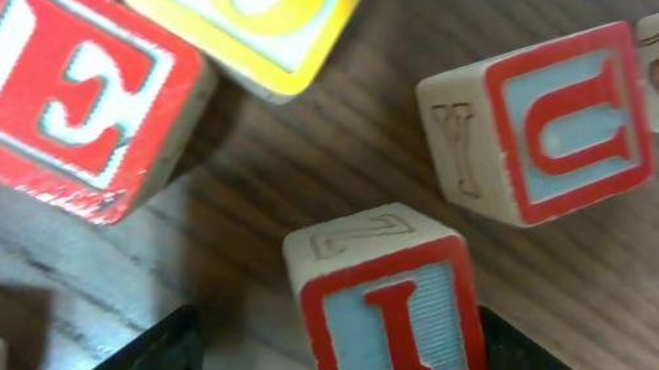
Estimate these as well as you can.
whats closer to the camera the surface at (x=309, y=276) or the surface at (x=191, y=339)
surface at (x=309, y=276)

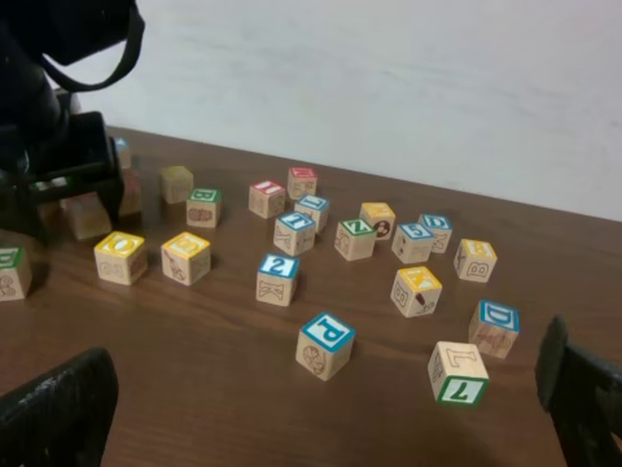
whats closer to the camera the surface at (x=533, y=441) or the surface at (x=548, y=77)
surface at (x=533, y=441)

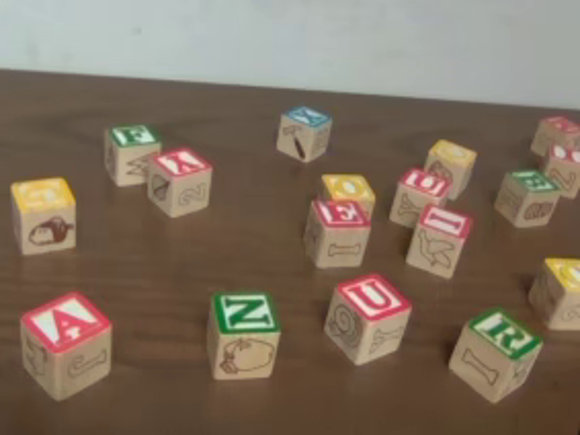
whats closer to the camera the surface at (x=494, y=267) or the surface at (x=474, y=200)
surface at (x=494, y=267)

